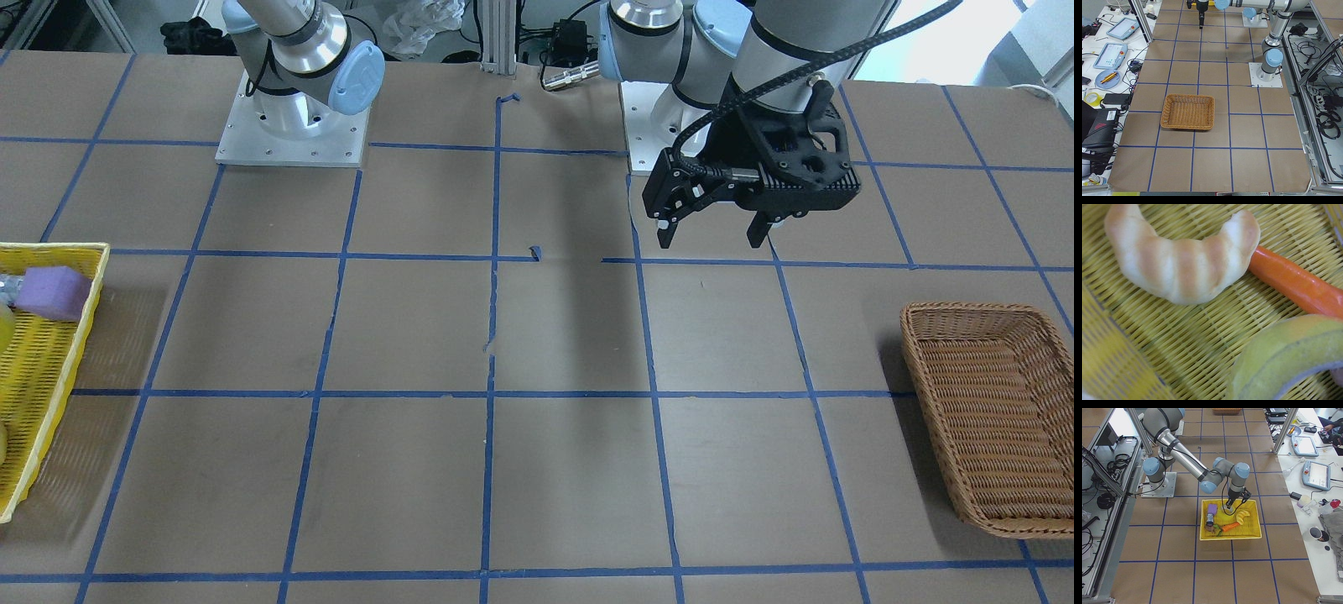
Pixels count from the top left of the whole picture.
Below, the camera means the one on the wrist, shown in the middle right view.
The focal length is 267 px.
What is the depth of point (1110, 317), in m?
0.231
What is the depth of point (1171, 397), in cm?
24.8
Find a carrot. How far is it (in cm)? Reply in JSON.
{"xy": [1307, 288], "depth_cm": 23.1}
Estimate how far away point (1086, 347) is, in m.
0.195
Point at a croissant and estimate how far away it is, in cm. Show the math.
Location: (1176, 254)
Endpoints: (1112, 246), (1250, 261)
Size in the image = √((1250 − 1112)² + (261 − 246)²) = 139 px
True size ≈ 10.5 cm
Distance from the camera = focal length × true size / size in the image = 267 × 10.5 / 139 = 20.2 cm
